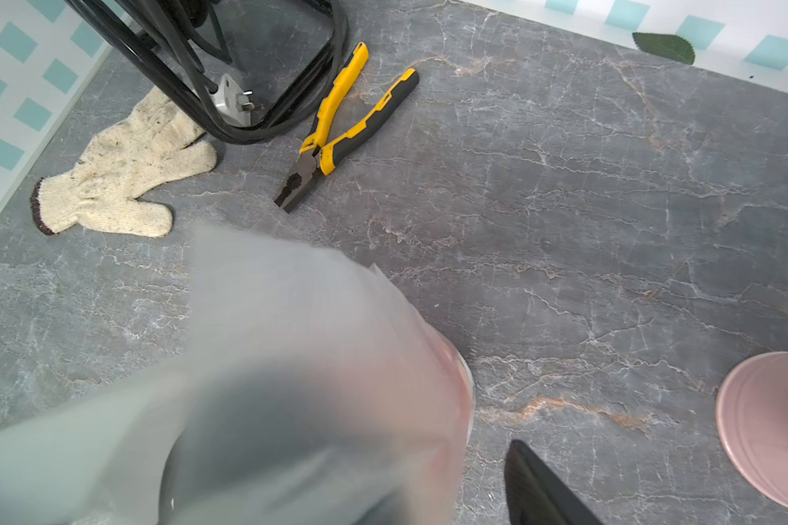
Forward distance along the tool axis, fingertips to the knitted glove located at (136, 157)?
0.313 meters.

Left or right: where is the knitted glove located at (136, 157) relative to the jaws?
Left.

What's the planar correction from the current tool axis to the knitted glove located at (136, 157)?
Left: 0.267 meters, then up: 0.034 meters.

